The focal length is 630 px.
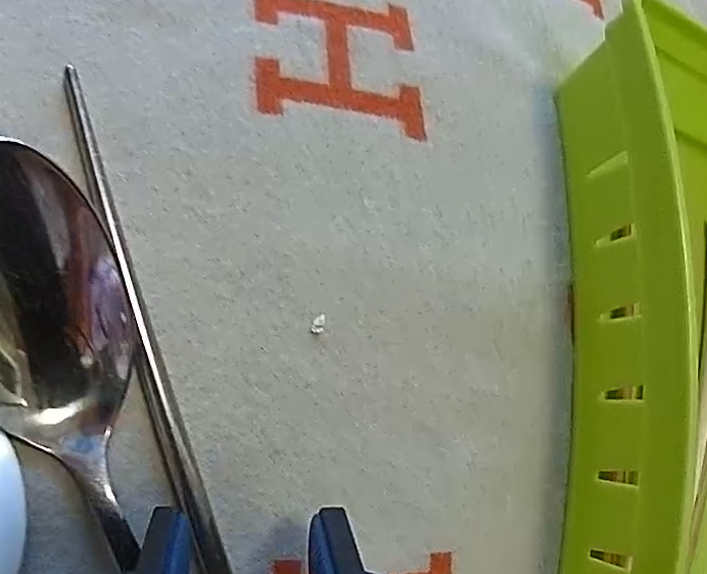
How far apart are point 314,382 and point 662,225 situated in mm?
93

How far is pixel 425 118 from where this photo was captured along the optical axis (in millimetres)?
168

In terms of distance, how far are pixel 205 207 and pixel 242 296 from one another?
22 millimetres

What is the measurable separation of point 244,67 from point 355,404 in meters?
0.088

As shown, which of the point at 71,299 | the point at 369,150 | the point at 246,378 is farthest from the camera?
the point at 369,150

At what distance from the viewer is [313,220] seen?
150 mm

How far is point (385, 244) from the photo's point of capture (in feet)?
0.511

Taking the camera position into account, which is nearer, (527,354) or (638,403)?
(638,403)

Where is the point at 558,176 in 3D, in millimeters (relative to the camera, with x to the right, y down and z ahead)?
(63, -34, 183)

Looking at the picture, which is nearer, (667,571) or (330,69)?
(667,571)

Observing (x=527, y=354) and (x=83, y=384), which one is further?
(x=527, y=354)

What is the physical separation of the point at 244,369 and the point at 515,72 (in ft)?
0.410

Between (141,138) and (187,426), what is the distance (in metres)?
0.067

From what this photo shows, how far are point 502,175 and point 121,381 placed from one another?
117 mm

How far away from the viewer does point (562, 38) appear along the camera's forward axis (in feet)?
0.653

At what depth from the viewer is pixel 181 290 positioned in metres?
0.135

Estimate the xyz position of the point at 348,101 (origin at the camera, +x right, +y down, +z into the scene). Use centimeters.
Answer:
(0.0, -4.9, 16.1)

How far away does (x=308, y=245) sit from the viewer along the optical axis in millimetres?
148

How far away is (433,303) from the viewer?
0.158 meters

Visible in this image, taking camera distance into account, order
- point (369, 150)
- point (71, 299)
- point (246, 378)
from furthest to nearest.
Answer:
point (369, 150)
point (246, 378)
point (71, 299)

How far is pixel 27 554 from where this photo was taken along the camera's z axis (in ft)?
0.363

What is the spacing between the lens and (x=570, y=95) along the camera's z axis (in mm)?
182

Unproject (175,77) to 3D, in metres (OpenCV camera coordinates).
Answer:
(-0.042, -0.053, 0.144)
